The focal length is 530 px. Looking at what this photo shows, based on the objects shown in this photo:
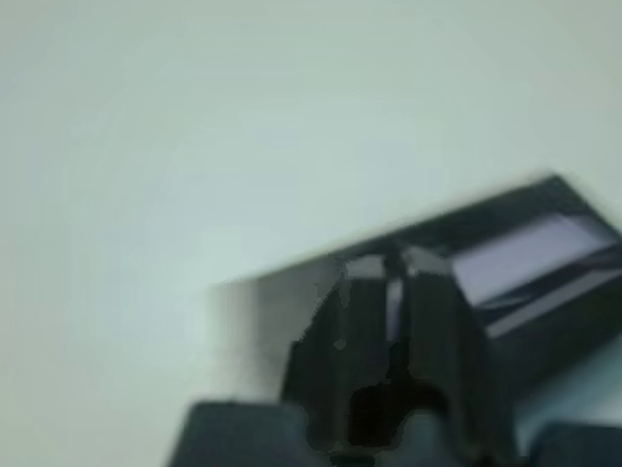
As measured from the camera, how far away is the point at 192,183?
0.170m

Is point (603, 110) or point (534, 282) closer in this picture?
point (534, 282)

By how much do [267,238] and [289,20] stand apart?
12.0cm

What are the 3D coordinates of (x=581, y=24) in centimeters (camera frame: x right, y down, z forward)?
(14.2, -11.0, 28.2)

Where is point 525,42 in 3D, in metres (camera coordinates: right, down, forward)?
(0.103, -0.092, 0.259)

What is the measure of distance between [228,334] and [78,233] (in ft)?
0.164

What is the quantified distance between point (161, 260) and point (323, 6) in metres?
0.153

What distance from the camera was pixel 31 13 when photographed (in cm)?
21.5

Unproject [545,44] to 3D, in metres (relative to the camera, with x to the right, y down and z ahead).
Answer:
(0.114, -0.092, 0.261)

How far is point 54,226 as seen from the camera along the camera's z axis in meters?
0.154

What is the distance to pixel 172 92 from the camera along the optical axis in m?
0.197

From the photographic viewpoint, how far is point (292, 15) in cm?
24.2

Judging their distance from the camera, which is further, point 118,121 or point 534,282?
point 118,121

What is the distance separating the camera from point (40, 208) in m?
0.157

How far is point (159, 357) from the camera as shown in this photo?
0.130 metres

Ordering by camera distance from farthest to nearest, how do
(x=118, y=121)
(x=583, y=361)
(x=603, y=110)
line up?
(x=603, y=110) > (x=118, y=121) > (x=583, y=361)

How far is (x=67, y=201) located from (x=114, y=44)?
0.076m

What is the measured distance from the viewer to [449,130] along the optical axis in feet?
0.674

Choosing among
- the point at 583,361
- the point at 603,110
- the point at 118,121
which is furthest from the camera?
the point at 603,110

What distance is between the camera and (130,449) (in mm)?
115

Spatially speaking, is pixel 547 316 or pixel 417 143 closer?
pixel 547 316

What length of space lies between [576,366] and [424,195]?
0.082 metres

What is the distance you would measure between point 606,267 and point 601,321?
0.064 feet
